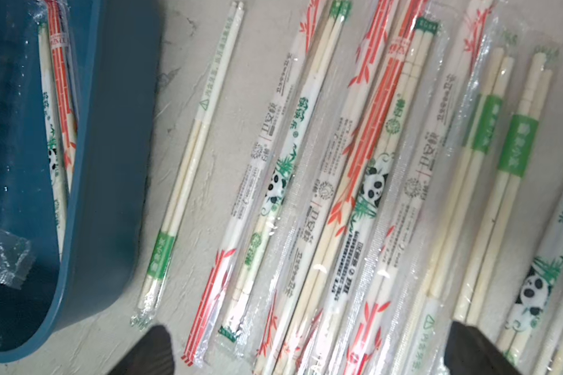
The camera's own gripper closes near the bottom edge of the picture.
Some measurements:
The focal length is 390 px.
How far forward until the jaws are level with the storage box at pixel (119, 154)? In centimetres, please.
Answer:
14.4 centimetres.
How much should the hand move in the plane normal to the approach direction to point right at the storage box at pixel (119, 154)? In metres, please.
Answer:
0.119 metres to the left, 0.026 metres down.
